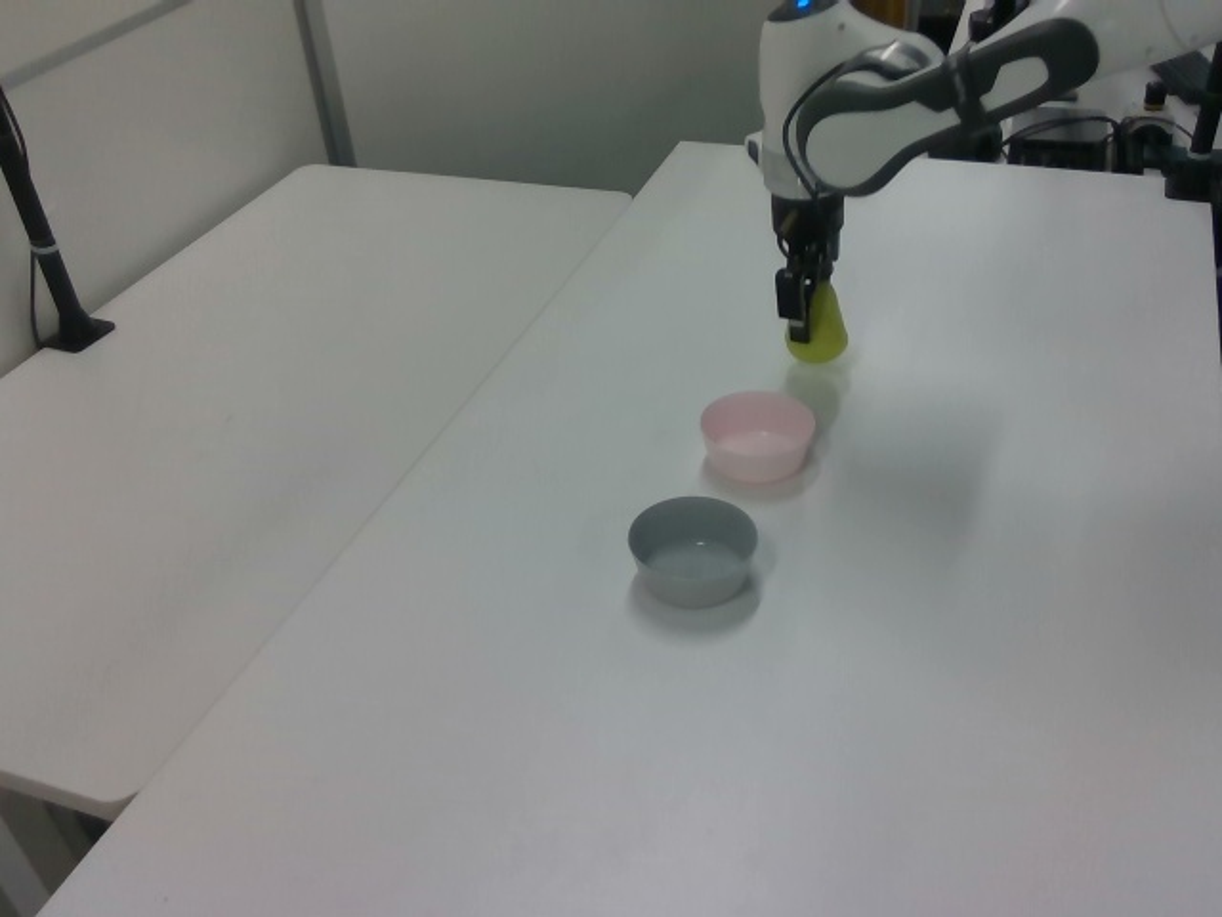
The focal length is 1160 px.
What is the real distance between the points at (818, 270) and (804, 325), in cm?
6.4
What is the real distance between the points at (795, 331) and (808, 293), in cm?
4.8
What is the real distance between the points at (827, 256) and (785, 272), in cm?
8.7
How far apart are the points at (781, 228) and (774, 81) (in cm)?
16.2
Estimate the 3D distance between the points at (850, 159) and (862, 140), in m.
0.019
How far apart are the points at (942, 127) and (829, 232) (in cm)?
24.1
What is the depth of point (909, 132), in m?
0.977
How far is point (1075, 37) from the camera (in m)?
0.889
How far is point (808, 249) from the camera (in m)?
1.211
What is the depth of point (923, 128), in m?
0.971
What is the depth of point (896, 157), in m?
0.996
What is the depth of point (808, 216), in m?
1.181
